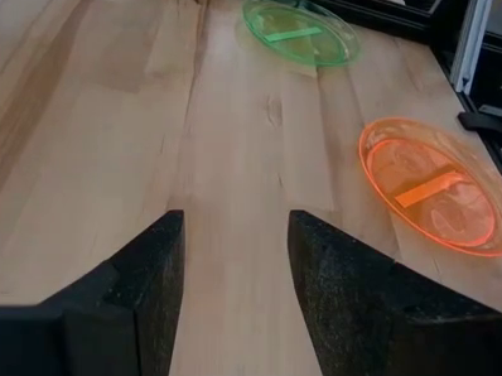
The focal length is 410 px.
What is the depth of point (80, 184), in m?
0.29
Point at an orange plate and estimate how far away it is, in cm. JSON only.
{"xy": [445, 191], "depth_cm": 37.8}
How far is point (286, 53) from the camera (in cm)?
47.7
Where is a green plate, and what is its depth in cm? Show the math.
Position in the image: (291, 24)
Opposite edges: (244, 2), (355, 58)
Span in pixels = sqrt((355 - 244)**2 + (58 - 2)**2) = 124 px
Physical span ~ 16.0 cm
Distance = focal length * physical span / span in pixels = 410 * 16.0 / 124 = 52.9 cm
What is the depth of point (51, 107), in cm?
33.0
